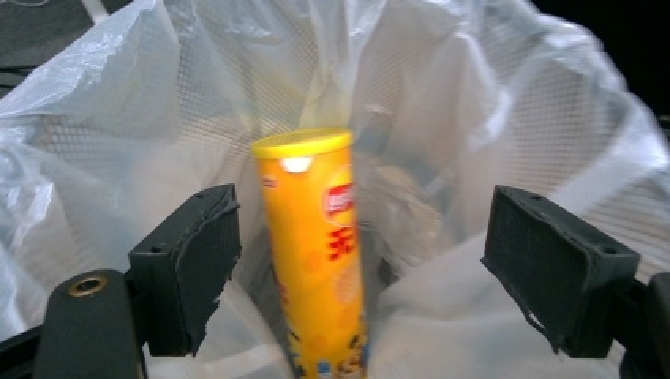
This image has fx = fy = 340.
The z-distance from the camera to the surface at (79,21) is 148.8 cm.
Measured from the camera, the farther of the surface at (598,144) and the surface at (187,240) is the surface at (598,144).
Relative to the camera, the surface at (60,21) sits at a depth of 148.0 cm.
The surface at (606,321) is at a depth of 6.9 cm.
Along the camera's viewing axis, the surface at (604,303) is 6.8 cm out.
